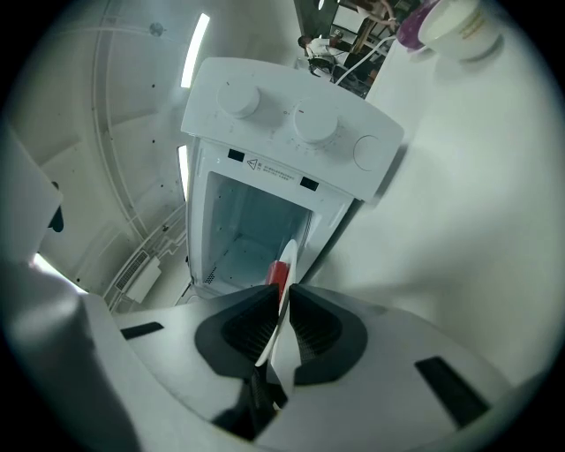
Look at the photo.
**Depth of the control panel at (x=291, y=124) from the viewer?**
4 inches

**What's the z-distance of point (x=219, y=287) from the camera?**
12 inches

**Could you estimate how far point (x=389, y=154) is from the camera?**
4 inches

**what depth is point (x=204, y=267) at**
11 inches

